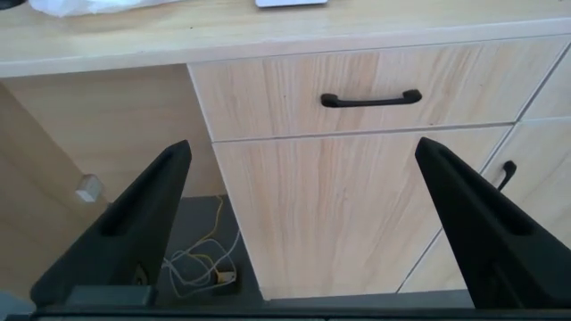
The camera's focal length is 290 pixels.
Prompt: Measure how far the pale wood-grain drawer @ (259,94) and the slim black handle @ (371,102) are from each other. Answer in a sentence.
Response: Measured point to point, the pale wood-grain drawer @ (259,94) and the slim black handle @ (371,102) are 6.0 inches apart.

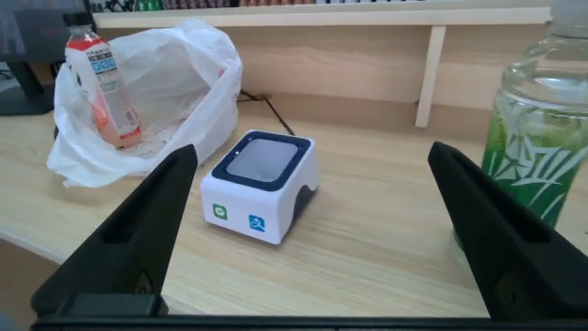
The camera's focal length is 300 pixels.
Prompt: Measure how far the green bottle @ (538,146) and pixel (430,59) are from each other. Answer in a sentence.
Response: Measured point to point, the green bottle @ (538,146) and pixel (430,59) are 11.9 inches apart.

